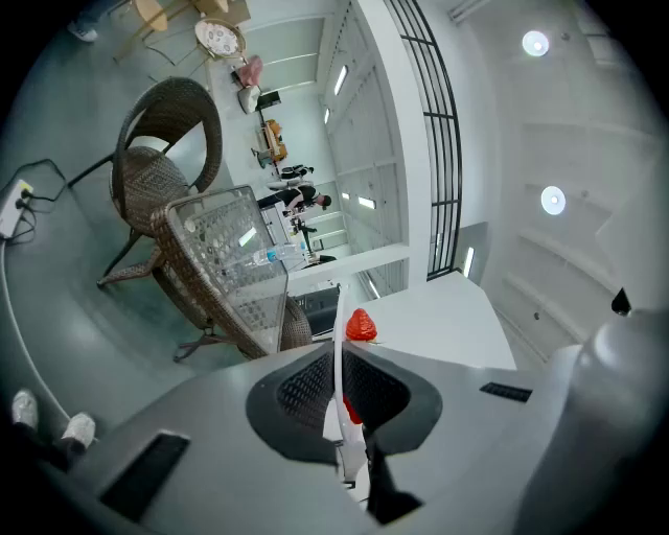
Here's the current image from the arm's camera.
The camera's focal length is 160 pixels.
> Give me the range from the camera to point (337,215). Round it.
Around 6.6 m.
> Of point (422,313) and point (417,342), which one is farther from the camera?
Point (422,313).
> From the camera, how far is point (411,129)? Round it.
Around 1.6 m.
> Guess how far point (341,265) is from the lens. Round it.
Around 2.4 m.
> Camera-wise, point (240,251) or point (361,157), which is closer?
Point (240,251).
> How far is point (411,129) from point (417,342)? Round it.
Around 3.0 m.
